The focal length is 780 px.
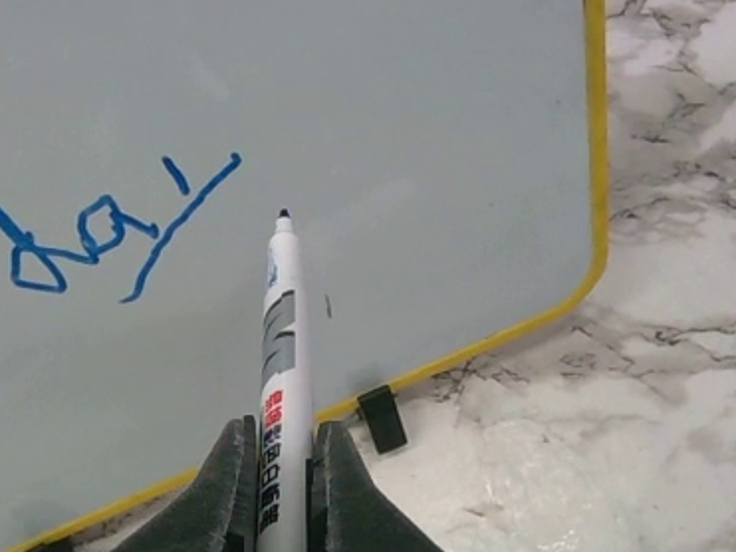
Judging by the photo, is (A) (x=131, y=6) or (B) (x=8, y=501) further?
(B) (x=8, y=501)

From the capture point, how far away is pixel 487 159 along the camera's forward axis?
244 mm

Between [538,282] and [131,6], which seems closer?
[131,6]

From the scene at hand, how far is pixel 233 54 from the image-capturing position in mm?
195

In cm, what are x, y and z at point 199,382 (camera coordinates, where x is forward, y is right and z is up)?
(26.3, -5.8, -3.7)

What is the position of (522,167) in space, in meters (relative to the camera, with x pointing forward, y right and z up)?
(0.251, 0.048, 0.034)

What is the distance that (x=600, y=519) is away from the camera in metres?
0.296

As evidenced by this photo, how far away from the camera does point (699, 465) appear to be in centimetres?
30.1

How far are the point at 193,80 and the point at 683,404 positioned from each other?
0.227 meters

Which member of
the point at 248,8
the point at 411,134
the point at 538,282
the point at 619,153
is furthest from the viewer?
the point at 619,153

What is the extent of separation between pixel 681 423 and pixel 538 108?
14.8 centimetres

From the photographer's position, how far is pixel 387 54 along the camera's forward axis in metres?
0.210

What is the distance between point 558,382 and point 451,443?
0.166 ft

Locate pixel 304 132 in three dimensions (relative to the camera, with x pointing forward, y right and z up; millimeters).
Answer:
(216, -18, 39)

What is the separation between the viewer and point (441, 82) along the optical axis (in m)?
0.221

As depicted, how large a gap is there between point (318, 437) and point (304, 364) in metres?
0.020

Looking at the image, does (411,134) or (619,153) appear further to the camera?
(619,153)

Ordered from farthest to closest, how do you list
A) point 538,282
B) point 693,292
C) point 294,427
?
point 693,292 → point 538,282 → point 294,427

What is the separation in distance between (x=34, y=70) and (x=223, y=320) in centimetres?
9.7

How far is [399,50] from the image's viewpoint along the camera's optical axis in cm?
21.1

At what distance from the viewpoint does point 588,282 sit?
30.0 cm

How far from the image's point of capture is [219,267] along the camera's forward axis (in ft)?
0.770

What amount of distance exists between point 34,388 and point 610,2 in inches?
12.46
